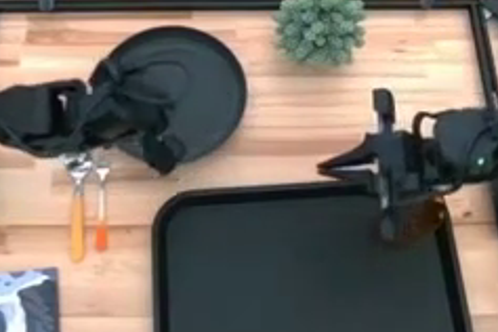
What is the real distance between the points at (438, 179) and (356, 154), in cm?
10.0
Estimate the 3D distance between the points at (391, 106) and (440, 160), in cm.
8.7
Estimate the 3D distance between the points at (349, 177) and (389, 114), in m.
0.090
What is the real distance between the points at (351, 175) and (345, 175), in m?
0.008
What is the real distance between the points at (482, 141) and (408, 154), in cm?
8.6
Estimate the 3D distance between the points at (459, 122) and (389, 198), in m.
0.145
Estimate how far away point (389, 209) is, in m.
0.774
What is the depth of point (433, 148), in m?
0.775
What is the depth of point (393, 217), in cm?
77.3
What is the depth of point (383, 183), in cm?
81.0
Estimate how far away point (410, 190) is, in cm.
73.0
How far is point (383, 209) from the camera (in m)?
0.777
